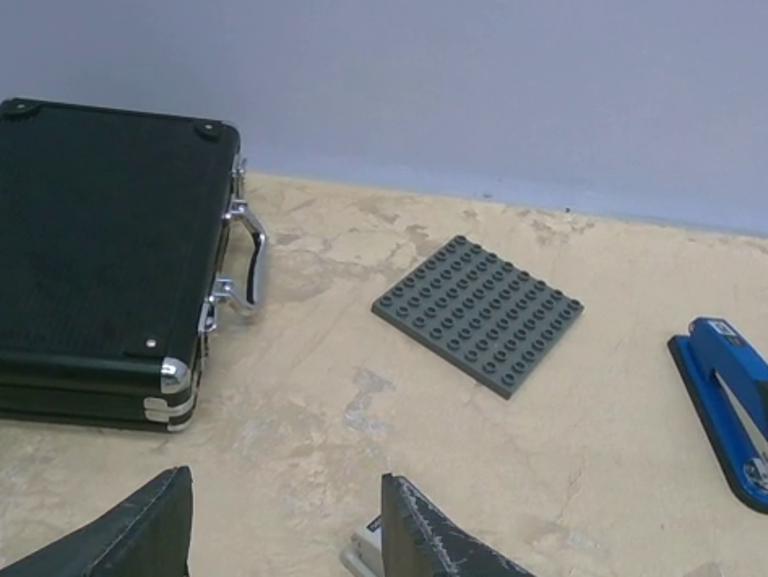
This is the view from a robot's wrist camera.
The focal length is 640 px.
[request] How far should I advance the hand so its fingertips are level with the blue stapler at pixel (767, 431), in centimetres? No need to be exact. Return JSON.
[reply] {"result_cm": 17}
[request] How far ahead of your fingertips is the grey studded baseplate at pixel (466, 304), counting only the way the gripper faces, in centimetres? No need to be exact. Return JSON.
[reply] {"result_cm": 30}
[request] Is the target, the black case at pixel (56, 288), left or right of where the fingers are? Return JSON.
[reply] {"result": "left"}
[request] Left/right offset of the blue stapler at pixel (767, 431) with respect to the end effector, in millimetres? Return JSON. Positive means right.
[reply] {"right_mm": 299}
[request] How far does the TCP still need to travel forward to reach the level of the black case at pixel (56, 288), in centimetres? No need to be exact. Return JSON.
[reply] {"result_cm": 23}
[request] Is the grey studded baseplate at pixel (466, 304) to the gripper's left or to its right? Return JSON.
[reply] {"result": "right"}
